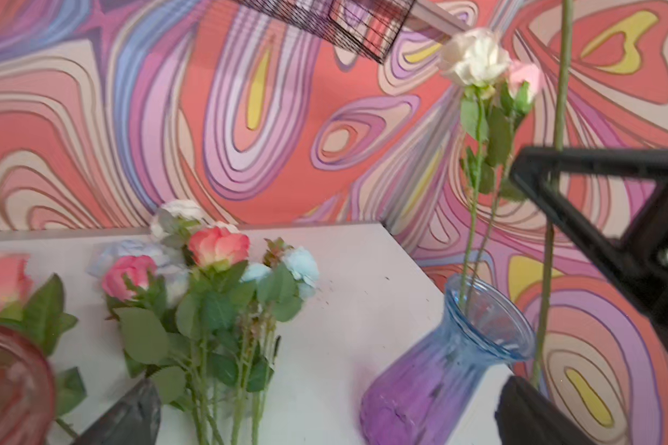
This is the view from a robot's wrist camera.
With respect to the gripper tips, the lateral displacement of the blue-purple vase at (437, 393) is 12.2 cm to the right.
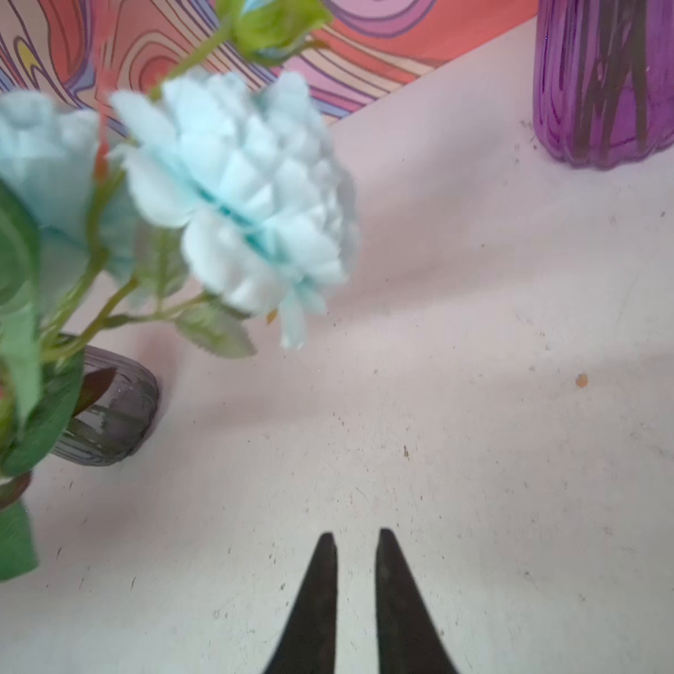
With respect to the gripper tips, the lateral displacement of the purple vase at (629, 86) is 17.1 cm to the right.
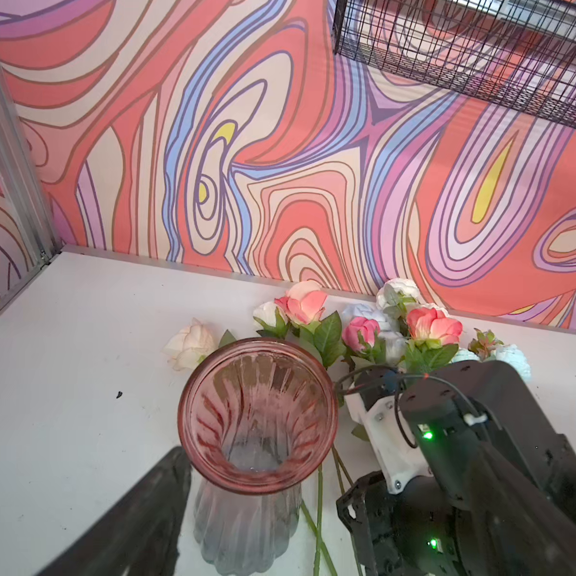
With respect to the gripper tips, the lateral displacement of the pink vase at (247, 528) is 5.9 cm to the left.
